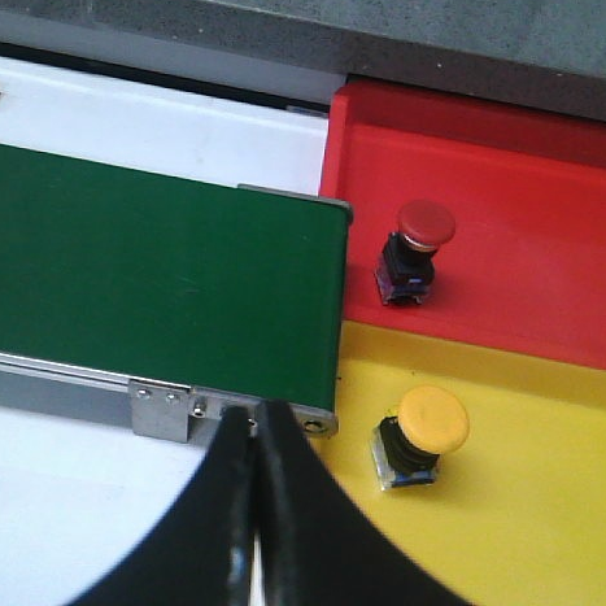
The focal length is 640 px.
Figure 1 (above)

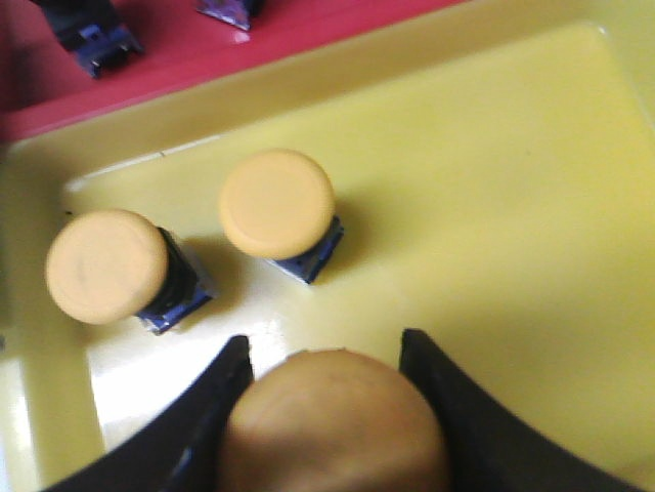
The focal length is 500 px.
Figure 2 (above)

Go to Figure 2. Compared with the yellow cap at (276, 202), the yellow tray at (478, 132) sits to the right in the photo.
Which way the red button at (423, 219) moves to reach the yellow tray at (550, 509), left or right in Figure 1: right.
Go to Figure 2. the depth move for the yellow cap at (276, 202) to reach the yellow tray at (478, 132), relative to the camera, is farther
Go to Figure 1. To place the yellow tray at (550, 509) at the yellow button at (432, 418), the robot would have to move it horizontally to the left in the image.
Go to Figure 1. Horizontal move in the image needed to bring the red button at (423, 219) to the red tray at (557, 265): right.
